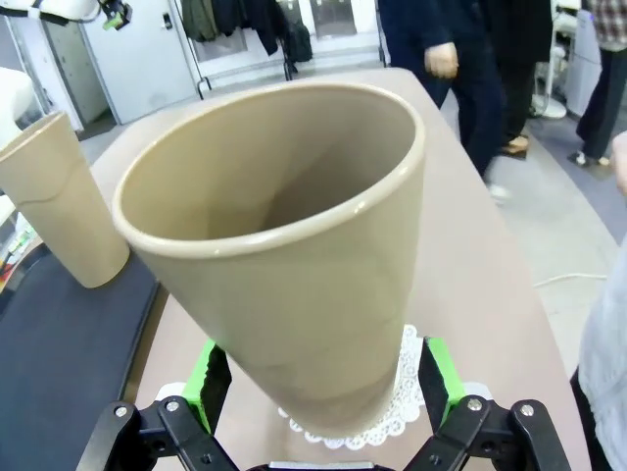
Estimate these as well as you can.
1. The surface at <458, 260> is how far from the camera?
25.1 cm
2. The surface at <380, 162> is how far from the camera?
10.5 cm
3. The surface at <330, 361> is how far from the camera?
9.8 cm
4. The surface at <168, 204> is how far from the camera?
9.9 cm
5. The surface at <194, 287> is how far from the camera?
6.8 cm
